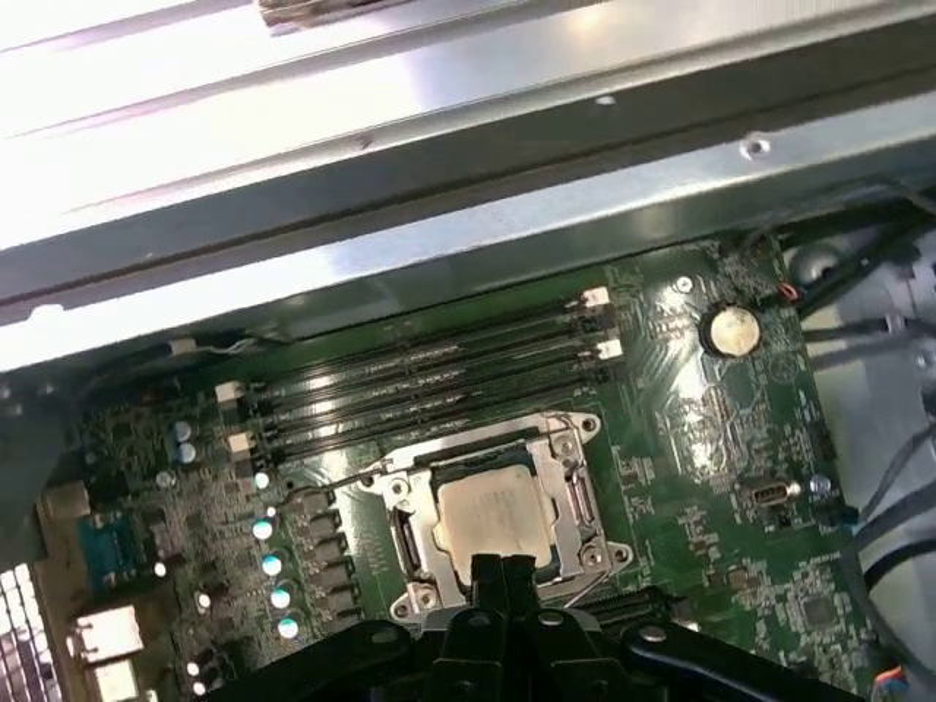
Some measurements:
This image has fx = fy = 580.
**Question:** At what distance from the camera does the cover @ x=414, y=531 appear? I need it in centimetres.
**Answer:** 23.3 centimetres

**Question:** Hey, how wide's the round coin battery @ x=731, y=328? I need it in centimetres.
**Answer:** 2.5 centimetres

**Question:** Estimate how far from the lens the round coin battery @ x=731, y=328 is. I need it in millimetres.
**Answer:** 233 millimetres

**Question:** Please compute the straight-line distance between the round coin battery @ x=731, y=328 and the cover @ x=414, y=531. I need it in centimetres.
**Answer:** 15.2 centimetres

